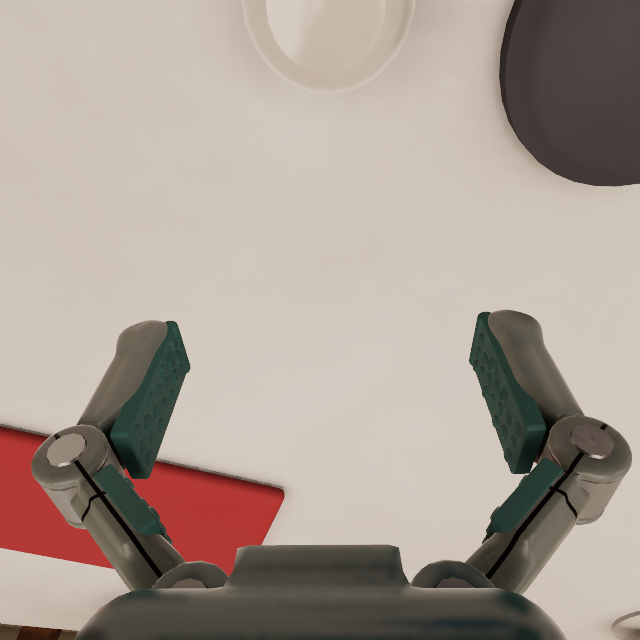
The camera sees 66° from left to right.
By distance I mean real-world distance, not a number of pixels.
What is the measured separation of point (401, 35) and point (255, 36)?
0.174 ft

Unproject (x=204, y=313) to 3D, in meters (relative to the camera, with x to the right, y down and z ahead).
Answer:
(-0.087, -0.005, 0.369)

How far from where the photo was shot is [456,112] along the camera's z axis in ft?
0.888

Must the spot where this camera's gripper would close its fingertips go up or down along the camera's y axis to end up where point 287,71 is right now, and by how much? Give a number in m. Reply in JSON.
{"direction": "up", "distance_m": 0.096}

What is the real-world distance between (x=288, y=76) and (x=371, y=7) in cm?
3.8

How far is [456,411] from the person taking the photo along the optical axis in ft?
1.386

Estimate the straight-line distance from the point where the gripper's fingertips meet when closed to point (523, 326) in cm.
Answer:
4.5

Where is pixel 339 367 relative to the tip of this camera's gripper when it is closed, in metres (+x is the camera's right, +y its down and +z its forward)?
(0.014, 0.034, 0.277)

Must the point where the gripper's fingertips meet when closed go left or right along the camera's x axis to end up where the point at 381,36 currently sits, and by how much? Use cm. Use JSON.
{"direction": "right", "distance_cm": 2.0}

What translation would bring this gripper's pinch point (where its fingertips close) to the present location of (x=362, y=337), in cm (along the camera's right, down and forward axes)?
(3.1, 0.9, 25.6)

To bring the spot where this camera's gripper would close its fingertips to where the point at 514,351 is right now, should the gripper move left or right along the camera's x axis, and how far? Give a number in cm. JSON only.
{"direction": "right", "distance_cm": 3.9}

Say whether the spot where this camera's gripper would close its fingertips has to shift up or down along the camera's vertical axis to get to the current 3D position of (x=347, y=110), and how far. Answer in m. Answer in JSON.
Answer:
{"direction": "up", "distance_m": 0.122}

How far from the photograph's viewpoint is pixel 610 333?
0.361 metres

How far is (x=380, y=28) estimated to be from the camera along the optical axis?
6.52 inches

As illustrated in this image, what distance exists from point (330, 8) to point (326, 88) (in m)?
0.028

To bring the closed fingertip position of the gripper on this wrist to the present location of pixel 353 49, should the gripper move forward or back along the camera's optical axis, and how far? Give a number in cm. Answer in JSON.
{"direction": "forward", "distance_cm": 5.0}

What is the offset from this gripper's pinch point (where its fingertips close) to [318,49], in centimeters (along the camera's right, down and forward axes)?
(-0.2, -9.9, 5.0)

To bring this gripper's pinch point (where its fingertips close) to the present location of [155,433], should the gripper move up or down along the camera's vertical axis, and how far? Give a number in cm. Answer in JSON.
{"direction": "down", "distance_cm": 1.9}

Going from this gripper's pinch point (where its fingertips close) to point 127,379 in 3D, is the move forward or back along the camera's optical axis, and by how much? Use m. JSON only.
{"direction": "back", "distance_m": 0.020}

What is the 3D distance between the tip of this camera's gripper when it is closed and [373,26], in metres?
0.114
